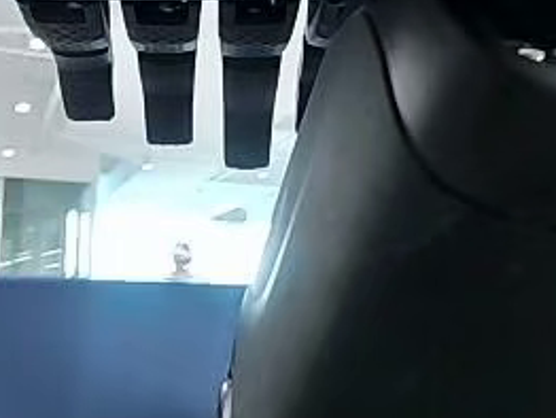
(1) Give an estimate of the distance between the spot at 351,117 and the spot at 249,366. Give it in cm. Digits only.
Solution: 3.2
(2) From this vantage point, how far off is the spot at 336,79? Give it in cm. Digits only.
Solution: 6.3
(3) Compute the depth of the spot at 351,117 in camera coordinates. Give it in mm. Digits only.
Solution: 61
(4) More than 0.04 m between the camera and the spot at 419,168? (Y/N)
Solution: Y
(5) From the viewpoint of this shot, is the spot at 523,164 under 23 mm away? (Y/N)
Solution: N
